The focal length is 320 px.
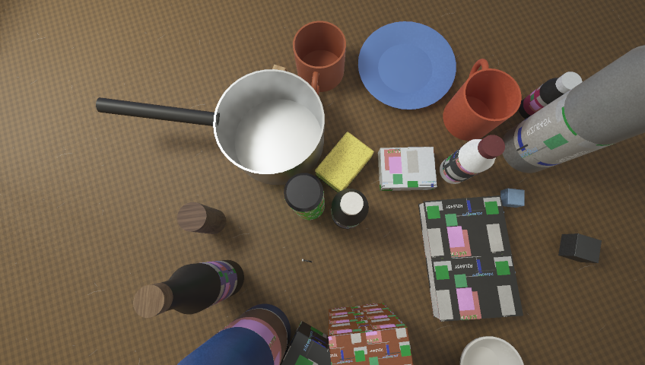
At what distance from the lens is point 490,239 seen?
50.1 centimetres

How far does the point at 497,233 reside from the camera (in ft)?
1.650

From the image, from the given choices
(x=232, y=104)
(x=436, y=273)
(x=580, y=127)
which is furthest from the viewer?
(x=232, y=104)

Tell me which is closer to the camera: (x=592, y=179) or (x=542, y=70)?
(x=592, y=179)

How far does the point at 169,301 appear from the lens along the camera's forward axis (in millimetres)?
313

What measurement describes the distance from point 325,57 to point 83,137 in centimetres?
47.4

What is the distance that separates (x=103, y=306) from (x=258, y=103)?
0.433m

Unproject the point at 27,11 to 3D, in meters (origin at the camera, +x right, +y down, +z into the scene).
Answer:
(-0.599, -0.349, 0.644)

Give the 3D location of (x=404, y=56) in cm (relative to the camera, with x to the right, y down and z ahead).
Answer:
(15.5, -23.8, 59.9)

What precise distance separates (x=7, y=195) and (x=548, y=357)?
0.952 meters

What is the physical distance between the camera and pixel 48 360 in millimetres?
509

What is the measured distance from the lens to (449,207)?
0.513 metres

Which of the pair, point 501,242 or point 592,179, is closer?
point 501,242

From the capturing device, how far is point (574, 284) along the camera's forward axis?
514mm

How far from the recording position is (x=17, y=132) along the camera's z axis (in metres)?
0.590

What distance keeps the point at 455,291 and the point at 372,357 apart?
0.204 metres

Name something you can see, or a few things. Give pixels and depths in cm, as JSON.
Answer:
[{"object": "cylinder", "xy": [201, 218], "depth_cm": 46.0}, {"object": "plate", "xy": [407, 65], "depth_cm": 59.5}, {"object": "mug", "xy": [319, 52], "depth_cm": 60.5}, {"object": "block", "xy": [579, 248], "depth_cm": 49.0}]

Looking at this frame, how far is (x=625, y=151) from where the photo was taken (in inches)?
21.90
